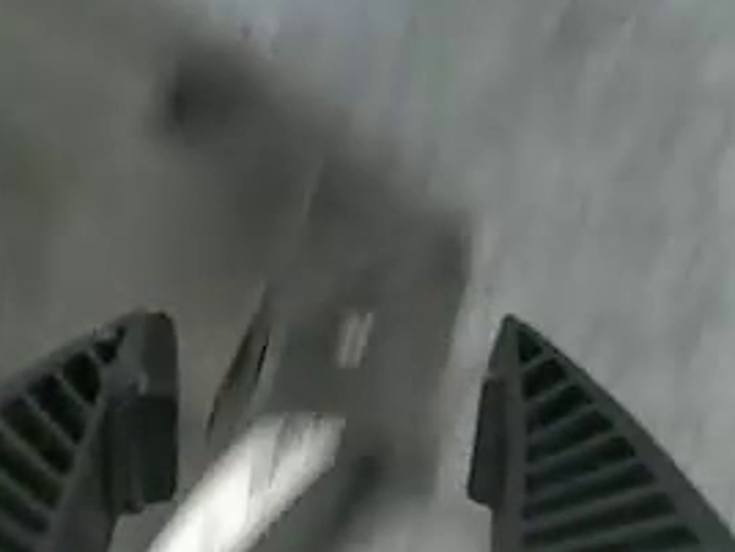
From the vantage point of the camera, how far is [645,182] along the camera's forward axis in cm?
22.2

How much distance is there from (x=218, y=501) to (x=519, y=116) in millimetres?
83

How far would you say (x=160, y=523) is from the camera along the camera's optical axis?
20.8 cm

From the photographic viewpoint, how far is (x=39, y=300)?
0.661 ft

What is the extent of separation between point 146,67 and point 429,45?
0.049 metres

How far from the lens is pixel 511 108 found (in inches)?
8.51

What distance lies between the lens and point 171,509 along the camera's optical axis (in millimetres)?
208

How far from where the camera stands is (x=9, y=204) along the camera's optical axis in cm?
20.0

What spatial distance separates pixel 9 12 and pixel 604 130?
0.343 ft

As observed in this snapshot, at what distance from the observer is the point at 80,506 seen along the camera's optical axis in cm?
11.0

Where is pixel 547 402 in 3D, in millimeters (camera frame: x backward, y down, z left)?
(-120, 12, -17)

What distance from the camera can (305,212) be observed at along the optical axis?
8.25 inches

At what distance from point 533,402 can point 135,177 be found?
0.103 meters

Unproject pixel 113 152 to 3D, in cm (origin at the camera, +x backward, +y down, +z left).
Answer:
(-20.3, -2.0, 4.2)
